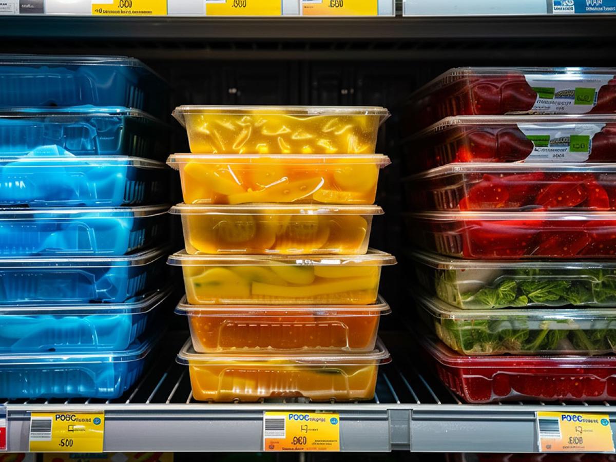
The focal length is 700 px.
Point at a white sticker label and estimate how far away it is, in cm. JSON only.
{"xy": [560, 141], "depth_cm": 59.2}
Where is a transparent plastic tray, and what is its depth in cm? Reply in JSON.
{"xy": [281, 278], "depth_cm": 59.3}
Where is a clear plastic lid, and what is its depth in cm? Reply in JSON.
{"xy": [283, 260], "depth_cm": 58.7}
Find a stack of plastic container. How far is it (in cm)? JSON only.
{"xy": [281, 251], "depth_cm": 59.8}
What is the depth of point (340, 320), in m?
0.598
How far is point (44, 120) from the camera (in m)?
0.599
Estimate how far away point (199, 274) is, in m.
0.597
